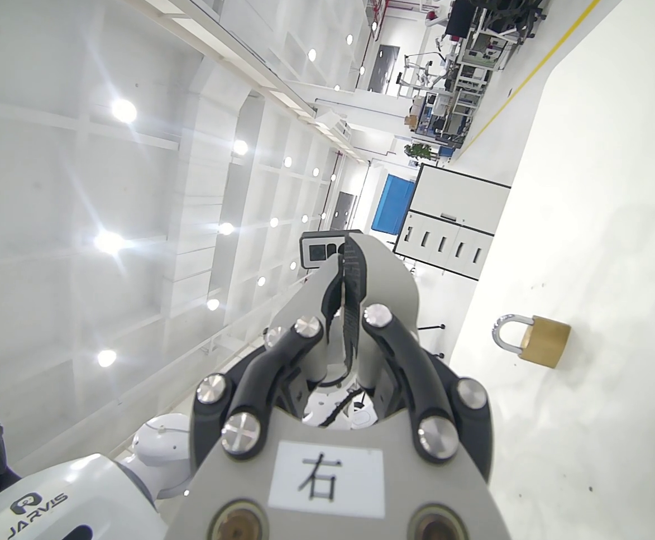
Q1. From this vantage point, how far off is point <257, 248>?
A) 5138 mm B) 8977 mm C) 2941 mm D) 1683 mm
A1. A

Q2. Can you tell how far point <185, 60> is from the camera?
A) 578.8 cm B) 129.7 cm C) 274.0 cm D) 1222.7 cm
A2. C

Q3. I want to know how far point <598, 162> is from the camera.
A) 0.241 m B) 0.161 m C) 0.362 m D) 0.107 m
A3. A

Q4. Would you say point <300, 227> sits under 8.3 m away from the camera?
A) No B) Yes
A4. B

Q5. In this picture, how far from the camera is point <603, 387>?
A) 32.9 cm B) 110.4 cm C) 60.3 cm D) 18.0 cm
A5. D

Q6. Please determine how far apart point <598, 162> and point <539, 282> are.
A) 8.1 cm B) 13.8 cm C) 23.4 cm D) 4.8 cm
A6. B

